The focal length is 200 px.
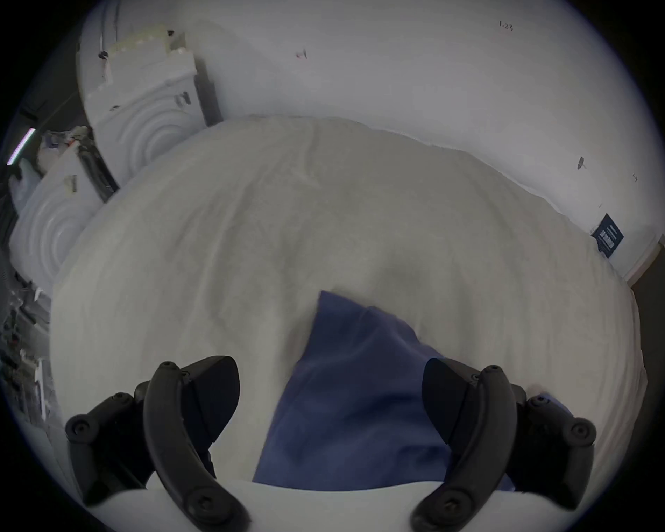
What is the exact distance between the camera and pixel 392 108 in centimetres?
47.0

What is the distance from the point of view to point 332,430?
7.8 centimetres

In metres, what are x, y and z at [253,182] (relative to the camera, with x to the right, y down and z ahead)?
(-0.128, -0.136, 0.288)

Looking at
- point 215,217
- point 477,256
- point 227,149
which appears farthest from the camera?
point 227,149

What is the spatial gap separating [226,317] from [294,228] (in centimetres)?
12.1

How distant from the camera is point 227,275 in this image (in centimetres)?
18.7

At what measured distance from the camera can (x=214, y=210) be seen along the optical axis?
252 millimetres

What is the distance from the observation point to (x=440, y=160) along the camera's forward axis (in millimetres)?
341

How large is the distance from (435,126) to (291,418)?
69.0 cm

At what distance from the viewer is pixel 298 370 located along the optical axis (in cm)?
13.1

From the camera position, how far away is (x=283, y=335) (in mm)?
151

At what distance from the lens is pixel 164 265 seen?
0.647ft

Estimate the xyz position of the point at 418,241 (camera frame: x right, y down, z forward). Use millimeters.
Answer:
(96, -27, 206)

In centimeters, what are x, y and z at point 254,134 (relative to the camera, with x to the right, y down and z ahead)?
(-21.7, -36.7, 45.0)

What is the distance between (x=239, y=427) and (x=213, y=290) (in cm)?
13.1

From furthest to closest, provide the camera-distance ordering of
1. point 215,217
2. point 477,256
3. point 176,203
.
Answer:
point 176,203
point 215,217
point 477,256

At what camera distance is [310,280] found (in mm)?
181

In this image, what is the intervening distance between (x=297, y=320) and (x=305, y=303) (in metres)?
0.017

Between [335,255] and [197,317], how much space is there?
0.150 meters

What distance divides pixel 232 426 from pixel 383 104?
30.07 inches

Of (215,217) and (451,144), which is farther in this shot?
(451,144)

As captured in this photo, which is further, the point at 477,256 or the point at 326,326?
the point at 477,256
